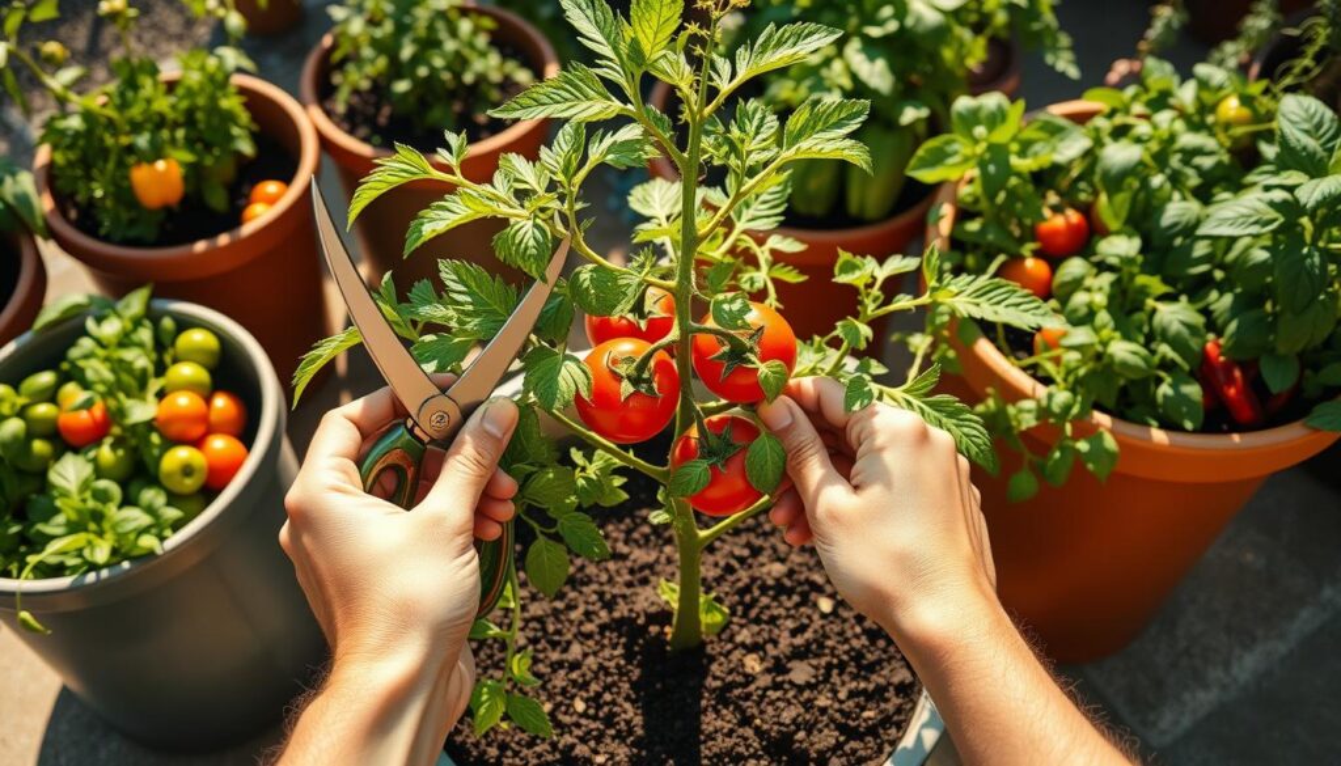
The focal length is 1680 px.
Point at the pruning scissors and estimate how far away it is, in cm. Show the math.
Pixel: (424, 392)
Endpoints: (316, 182), (493, 609)
Span in pixels = √((493 - 316)² + (609 - 182)²) = 462 px
Actual span ≈ 23.7 cm
Distance from the camera = focal length × actual span / span in pixels = 1680 × 23.7 / 462 = 86.2 cm
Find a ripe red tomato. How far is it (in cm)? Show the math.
Pixel: (638, 402)
Endpoints: (625, 443), (633, 338)
Span in pixels = √((633 - 625)² + (443 - 338)²) = 105 px
Actual span ≈ 5.3 cm
Distance from the camera = focal length × actual span / span in pixels = 1680 × 5.3 / 105 = 84.8 cm
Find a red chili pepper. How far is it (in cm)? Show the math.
Pixel: (1230, 385)
Endpoints: (1206, 342), (1255, 424)
Span in pixels = √((1255 - 1206)² + (424 - 342)²) = 96 px
Actual span ≈ 6.2 cm
Distance from the camera = focal length × actual span / span in pixels = 1680 × 6.2 / 96 = 108.5 cm
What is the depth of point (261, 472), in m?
1.108
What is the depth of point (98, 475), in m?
1.123
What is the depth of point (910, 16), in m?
1.214
